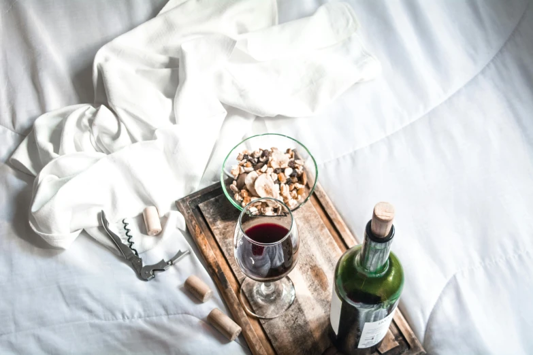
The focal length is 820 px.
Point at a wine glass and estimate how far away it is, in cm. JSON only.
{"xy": [266, 256], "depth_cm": 98.6}
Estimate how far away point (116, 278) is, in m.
1.16
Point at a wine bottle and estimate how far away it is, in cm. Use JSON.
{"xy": [366, 288], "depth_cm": 95.6}
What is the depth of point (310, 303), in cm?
110.3
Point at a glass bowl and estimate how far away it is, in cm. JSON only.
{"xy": [267, 145], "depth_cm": 124.7}
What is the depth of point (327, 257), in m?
1.14
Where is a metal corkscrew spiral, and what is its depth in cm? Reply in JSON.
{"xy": [129, 236], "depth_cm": 118.0}
